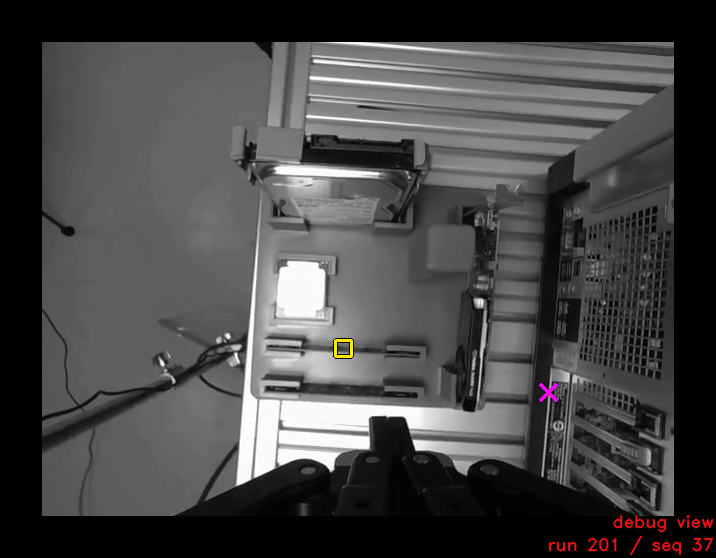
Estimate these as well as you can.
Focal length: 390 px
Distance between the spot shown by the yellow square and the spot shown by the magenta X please About 194 mm
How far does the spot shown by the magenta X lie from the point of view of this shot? About 359 mm
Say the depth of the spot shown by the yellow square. About 363 mm
